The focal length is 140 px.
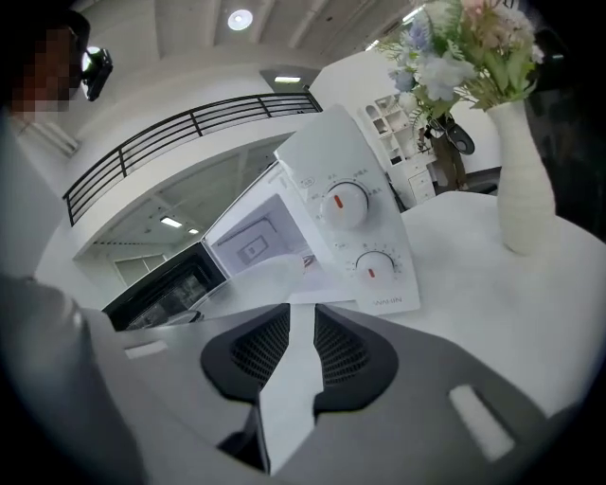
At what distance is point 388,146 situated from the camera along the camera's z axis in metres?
1.995

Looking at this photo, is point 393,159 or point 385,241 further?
point 393,159

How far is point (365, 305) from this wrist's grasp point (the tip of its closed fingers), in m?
0.122

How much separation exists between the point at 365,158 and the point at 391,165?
2663 millimetres

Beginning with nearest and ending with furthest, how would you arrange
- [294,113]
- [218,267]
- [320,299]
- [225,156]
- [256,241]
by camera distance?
[320,299] < [218,267] < [256,241] < [225,156] < [294,113]

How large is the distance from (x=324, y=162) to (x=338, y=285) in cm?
17.6

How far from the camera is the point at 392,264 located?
0.132 meters

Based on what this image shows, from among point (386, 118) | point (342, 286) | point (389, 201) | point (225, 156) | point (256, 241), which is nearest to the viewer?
point (389, 201)

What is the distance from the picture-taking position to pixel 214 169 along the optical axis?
2.642 m

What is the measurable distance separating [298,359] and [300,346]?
0.025m

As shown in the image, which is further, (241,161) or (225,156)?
(241,161)

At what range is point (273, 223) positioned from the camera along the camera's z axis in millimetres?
554

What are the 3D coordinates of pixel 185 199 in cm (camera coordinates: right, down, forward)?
(-290.6, -97.6, 285.0)

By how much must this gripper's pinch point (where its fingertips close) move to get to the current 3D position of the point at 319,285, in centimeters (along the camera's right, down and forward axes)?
(3.7, 3.6, 15.9)

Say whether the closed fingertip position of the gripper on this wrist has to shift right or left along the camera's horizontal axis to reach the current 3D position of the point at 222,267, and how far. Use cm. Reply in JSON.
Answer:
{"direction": "left", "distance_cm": 21.8}

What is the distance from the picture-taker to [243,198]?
0.216 meters

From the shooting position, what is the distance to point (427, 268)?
0.207m

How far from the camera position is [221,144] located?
2.045 m

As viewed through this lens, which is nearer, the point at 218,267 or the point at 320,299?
the point at 320,299

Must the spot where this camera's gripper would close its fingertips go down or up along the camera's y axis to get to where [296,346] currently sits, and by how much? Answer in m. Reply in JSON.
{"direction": "down", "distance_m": 0.136}

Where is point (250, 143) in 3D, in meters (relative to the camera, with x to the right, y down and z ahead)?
(-1.023, -1.829, 2.348)

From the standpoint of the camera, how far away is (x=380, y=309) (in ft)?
0.556

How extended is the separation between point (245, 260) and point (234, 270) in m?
0.069

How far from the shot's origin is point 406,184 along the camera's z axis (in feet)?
6.154

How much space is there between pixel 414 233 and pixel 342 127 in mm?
344

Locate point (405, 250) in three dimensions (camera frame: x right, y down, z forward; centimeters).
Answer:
(9.9, 1.1, 12.2)

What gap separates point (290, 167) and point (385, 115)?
291.9cm
